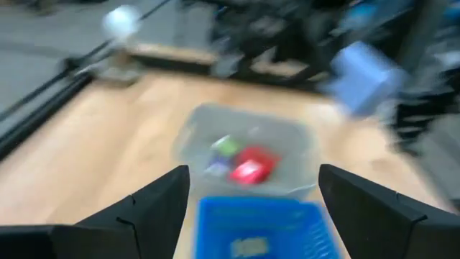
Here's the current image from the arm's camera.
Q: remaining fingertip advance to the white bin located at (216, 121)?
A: Around 276 millimeters to go.
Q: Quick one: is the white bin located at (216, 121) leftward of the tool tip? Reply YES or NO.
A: YES
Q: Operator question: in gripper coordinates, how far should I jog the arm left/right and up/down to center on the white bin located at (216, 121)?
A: Move the gripper 37 millimeters to the left and 62 millimeters down.
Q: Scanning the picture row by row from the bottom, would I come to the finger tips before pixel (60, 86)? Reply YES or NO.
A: YES.
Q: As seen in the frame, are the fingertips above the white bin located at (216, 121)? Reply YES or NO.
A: NO.
